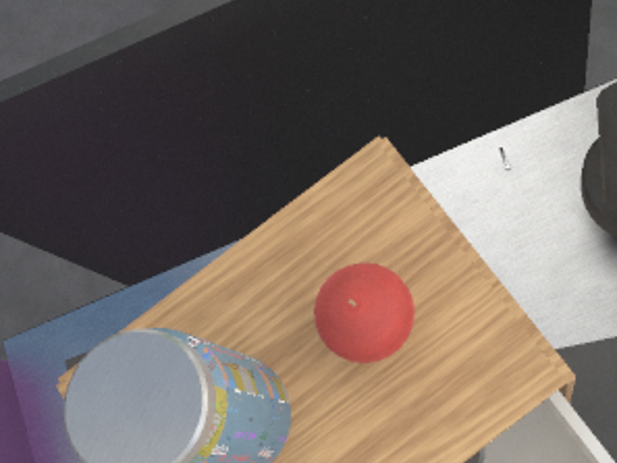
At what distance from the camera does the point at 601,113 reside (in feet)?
2.42

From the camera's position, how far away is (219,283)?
60.7 cm

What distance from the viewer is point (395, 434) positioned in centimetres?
55.1

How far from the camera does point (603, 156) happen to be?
2.404 feet

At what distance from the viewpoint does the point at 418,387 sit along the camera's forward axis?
21.83 inches

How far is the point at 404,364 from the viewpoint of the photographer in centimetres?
56.1

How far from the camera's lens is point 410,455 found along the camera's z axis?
54.5 cm
